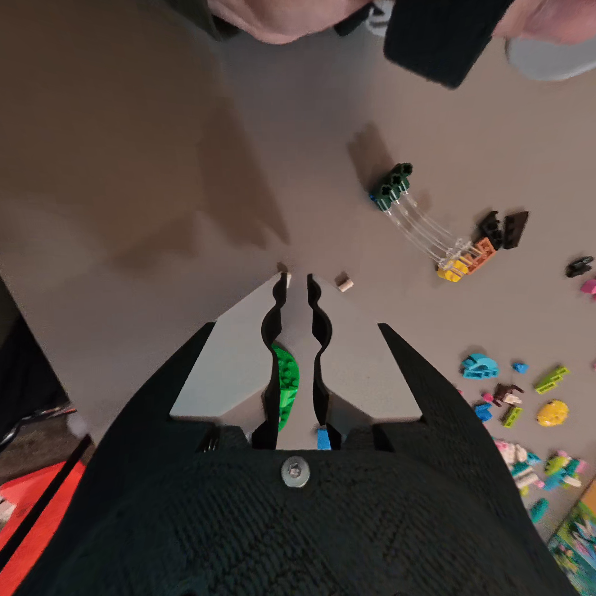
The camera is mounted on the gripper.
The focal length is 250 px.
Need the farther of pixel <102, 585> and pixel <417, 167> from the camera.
pixel <417, 167>
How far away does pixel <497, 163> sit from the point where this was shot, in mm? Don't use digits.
one hundred sixty-five millimetres
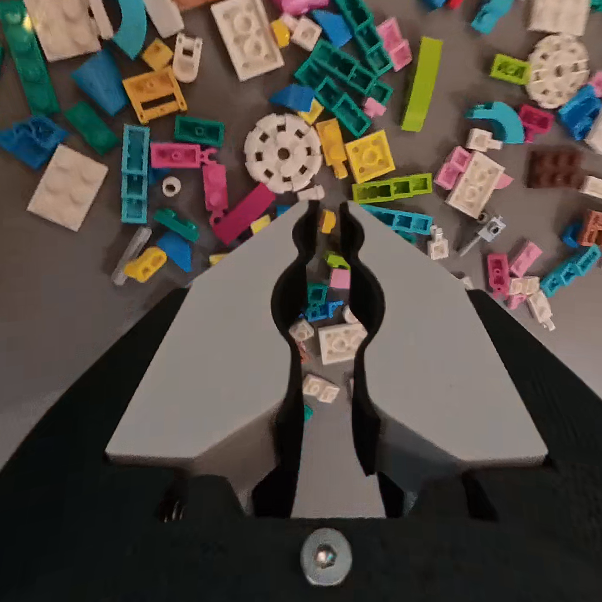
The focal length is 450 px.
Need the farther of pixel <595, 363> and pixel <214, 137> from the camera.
pixel <595, 363>
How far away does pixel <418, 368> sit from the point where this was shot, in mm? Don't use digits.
seventy-nine millimetres
